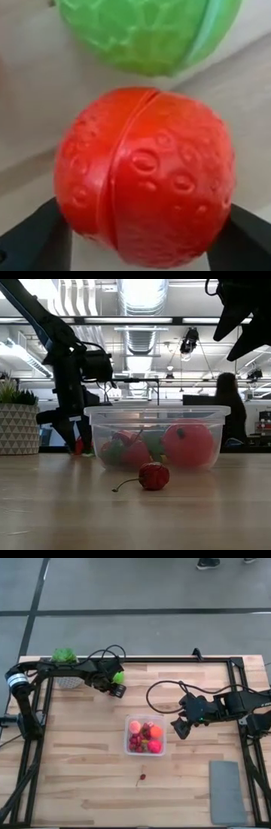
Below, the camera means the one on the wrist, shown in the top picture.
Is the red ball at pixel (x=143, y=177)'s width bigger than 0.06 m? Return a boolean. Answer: False
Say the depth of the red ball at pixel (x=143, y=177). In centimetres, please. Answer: 7.6 cm.
